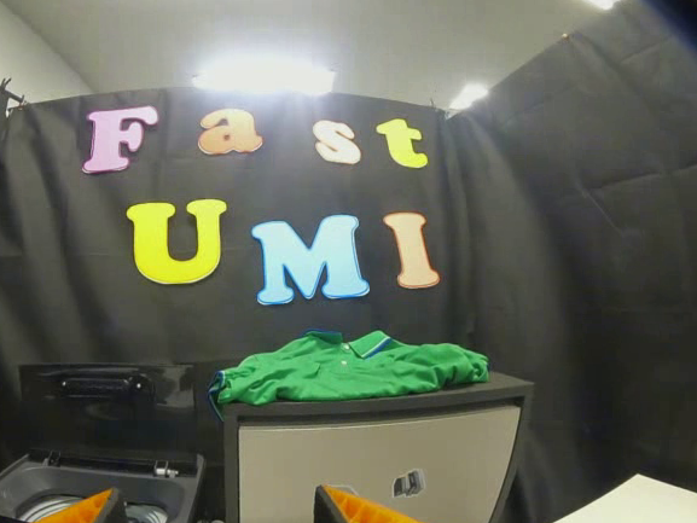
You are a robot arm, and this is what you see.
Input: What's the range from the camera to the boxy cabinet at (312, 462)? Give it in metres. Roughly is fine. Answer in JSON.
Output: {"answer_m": 0.37}
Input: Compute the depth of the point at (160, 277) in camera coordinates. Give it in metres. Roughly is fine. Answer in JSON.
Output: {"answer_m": 1.16}
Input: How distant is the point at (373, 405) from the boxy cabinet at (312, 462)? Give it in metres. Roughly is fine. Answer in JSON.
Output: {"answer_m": 0.10}
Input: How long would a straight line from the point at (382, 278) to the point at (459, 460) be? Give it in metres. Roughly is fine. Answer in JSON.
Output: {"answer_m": 0.96}
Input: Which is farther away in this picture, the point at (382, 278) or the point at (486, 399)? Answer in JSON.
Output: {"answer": "point at (382, 278)"}
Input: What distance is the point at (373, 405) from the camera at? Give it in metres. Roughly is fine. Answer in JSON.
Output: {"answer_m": 0.39}
